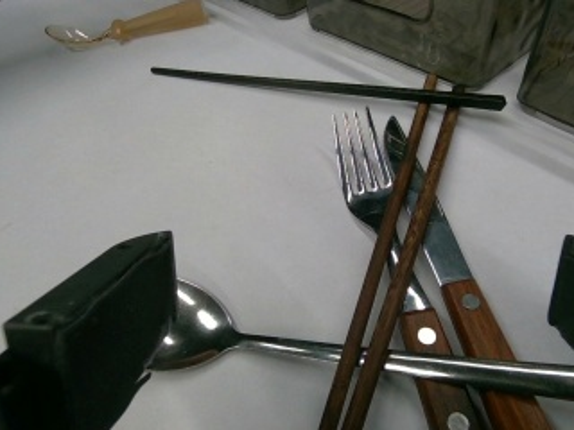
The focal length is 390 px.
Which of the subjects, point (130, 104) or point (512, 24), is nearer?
point (512, 24)

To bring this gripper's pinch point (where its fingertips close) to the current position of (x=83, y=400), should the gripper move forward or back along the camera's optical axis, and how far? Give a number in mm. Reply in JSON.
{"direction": "back", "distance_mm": 51}

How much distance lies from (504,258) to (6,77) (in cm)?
38.7

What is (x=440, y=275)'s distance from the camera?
0.140 m

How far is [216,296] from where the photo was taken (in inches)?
6.32

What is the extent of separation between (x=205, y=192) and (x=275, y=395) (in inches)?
4.23

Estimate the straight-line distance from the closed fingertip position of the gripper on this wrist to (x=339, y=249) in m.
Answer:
0.052

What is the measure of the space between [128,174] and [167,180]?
0.026 meters

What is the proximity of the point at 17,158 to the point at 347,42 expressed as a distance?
227mm

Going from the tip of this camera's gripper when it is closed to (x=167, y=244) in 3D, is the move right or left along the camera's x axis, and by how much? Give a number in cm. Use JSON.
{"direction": "left", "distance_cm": 4.3}

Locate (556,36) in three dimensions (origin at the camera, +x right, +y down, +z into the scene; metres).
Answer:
(0.119, -0.079, 0.161)

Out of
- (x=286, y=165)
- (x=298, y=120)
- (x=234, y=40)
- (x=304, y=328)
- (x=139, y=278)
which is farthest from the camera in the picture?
(x=234, y=40)

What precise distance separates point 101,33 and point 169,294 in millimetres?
350

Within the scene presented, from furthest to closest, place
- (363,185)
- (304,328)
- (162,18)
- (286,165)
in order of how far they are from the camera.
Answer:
(162,18) → (286,165) → (363,185) → (304,328)

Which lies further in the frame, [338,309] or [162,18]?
[162,18]

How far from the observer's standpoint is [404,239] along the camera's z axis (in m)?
0.157

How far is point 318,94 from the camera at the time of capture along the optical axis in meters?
0.239

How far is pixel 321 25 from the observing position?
0.934ft

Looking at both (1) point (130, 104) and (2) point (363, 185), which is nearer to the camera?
(2) point (363, 185)

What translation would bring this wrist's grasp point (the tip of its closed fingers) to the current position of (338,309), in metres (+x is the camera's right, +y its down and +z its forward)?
(0.000, 0.029, 0.035)

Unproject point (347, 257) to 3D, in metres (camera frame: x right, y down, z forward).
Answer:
(0.025, 0.017, 0.160)

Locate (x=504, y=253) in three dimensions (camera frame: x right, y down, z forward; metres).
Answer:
(0.086, 0.015, 0.146)

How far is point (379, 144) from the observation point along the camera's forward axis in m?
0.199

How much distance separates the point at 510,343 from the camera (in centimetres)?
12.5

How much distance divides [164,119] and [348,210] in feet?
0.470

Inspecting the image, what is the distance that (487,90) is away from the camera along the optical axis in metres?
0.211

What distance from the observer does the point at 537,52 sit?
0.566 ft
